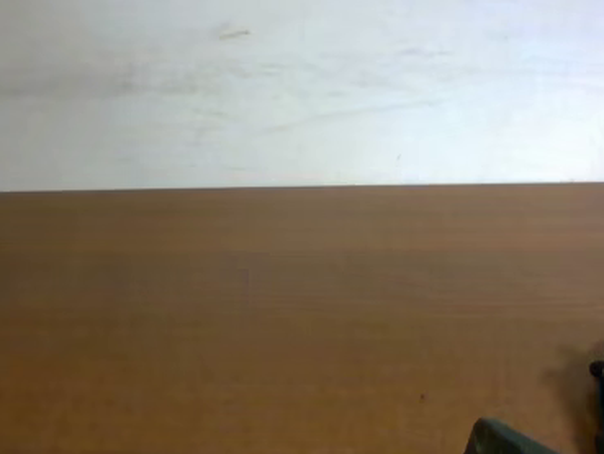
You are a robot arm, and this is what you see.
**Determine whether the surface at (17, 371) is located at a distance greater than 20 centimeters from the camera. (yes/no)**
yes

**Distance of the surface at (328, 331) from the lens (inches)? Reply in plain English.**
Along the camera's viewing axis, the surface at (328, 331) is 15.3 inches out.

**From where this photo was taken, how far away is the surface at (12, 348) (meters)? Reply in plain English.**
The camera sees the surface at (12, 348) at a depth of 0.357 meters.

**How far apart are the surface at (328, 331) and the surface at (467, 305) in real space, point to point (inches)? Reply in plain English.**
The real-world distance between the surface at (328, 331) and the surface at (467, 305) is approximately 4.4 inches.

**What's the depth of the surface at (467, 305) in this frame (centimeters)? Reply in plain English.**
The surface at (467, 305) sits 42.5 centimeters from the camera.

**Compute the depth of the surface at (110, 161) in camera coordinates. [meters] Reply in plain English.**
The surface at (110, 161) is at a depth of 0.605 meters.

